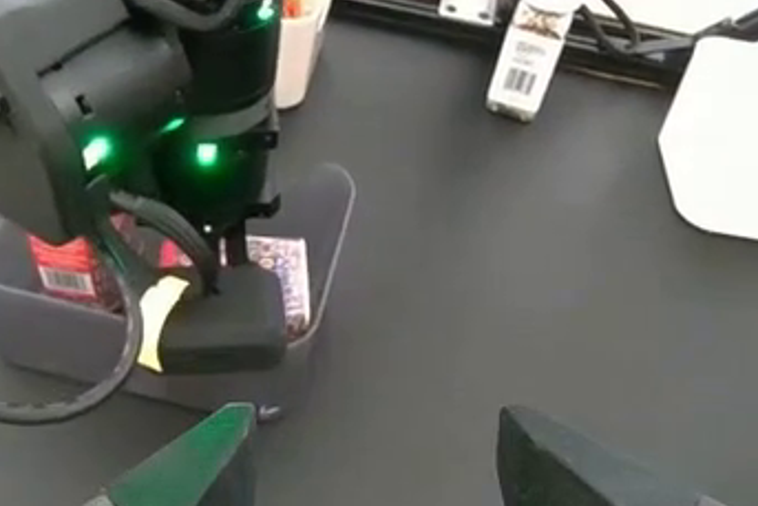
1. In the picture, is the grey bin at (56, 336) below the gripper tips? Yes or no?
no
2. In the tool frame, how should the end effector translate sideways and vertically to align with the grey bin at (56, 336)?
14.3 cm to the left / 7.8 cm down
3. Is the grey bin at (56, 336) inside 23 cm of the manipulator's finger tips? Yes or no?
no
